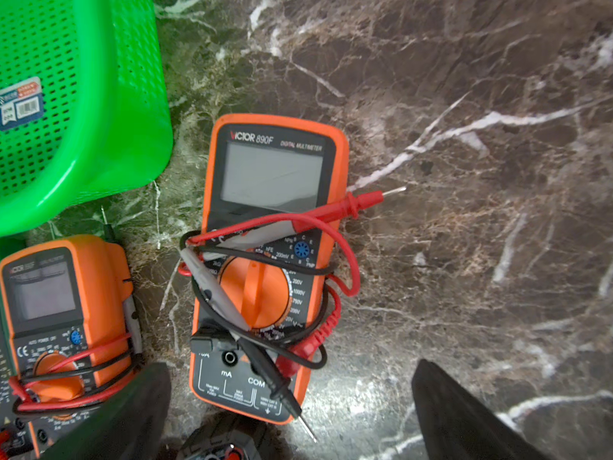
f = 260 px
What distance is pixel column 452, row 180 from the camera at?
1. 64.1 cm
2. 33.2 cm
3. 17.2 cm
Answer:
3.
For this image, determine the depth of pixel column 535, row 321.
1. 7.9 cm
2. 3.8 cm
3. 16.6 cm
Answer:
3.
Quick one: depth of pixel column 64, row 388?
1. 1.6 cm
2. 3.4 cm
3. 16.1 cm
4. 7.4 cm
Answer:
3.
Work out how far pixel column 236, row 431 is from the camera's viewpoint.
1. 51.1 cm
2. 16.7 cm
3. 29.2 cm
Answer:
2.
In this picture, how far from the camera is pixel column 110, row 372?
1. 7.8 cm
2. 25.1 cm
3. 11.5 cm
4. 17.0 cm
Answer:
4.
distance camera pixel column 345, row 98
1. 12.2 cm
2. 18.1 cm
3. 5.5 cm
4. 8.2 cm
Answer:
2.
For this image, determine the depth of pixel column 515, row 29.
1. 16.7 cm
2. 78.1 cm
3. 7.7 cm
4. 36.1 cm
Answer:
1.
